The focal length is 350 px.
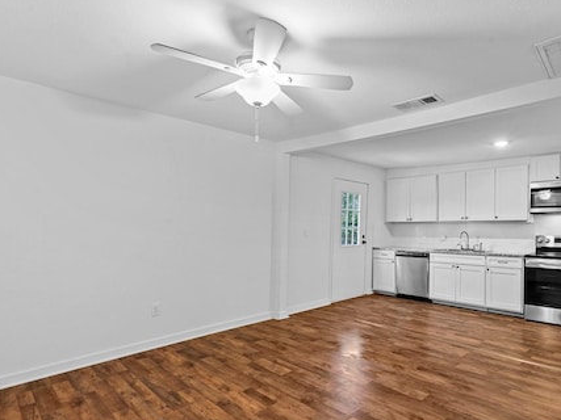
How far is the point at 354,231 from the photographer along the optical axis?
6.18 meters

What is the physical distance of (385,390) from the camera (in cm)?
253

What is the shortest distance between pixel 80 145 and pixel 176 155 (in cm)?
89

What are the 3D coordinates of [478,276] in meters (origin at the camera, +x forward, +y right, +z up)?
(4.92, 3.09, -1.03)

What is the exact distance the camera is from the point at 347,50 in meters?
2.32

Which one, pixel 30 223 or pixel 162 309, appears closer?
pixel 30 223

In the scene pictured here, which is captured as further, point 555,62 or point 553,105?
point 553,105

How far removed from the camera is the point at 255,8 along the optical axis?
6.43ft

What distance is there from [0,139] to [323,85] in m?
2.68

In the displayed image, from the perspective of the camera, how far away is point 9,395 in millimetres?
2895

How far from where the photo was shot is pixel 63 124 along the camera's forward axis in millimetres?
3443

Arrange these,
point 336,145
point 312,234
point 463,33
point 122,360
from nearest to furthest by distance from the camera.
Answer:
point 463,33
point 122,360
point 336,145
point 312,234

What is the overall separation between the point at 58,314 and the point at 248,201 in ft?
7.59

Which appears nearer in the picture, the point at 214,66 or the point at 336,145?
the point at 214,66

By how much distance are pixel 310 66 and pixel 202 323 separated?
3106 millimetres

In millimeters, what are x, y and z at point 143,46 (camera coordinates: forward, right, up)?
(2514, -867, 1067)

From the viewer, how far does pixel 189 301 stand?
4.13m

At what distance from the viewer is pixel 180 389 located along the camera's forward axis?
9.17ft

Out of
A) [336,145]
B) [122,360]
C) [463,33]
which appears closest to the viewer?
[463,33]

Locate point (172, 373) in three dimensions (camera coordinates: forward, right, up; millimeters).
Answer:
(3117, -914, -1440)

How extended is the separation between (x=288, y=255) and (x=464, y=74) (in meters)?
3.32

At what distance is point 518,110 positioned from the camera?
9.17 feet

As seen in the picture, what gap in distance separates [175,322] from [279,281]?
1440mm
